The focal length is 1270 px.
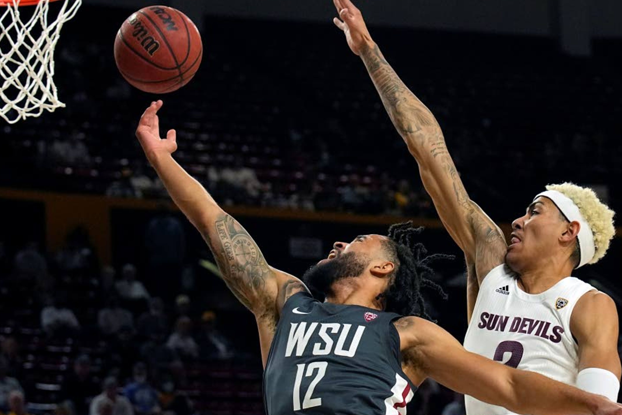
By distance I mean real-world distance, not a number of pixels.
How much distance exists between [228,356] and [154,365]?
1.76 meters

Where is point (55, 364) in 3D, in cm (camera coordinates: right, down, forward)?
(-263, 161, 1311)

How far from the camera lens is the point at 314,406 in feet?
11.8

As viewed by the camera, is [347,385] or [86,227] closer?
[347,385]

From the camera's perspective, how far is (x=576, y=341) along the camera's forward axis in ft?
14.0

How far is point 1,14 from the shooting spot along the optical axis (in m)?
6.63

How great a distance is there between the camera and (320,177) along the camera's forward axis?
1880cm

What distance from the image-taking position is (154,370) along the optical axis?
12.8 meters

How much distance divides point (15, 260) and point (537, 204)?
36.6 ft

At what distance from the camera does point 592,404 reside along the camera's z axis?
349 cm

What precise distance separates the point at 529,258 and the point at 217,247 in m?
1.13

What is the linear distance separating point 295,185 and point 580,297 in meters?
14.1

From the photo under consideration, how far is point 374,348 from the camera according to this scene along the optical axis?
3.73 metres

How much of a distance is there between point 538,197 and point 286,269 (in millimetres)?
12627

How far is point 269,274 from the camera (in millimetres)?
4188

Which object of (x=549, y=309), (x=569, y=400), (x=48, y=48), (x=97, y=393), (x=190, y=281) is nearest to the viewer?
(x=569, y=400)

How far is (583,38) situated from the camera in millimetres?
24492

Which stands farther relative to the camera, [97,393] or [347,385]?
[97,393]

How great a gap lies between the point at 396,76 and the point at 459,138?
15995 millimetres

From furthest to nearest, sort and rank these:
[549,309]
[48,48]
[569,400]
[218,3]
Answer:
[218,3]
[48,48]
[549,309]
[569,400]

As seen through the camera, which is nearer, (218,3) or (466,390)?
(466,390)

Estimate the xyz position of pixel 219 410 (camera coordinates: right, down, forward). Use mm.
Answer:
(-945, 2093, 13124)

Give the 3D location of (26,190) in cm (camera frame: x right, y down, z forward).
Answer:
(-369, -22, 1661)
